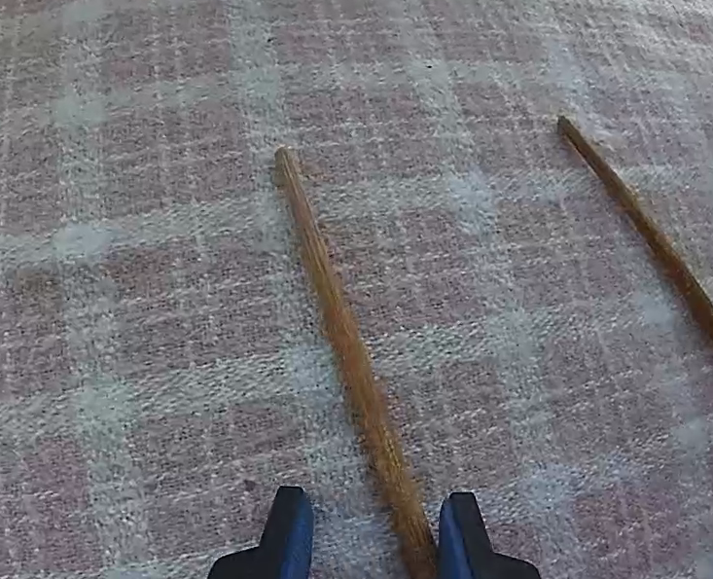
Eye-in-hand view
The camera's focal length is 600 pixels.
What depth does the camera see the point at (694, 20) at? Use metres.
Roughly 0.209 m from the viewpoint.

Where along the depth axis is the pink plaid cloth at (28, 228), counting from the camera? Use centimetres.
Around 13.0 cm.

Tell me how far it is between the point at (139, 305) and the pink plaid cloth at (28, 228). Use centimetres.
They're about 3.6 cm apart.

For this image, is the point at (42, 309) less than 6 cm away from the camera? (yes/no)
No

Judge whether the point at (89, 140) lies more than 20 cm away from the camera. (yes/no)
No

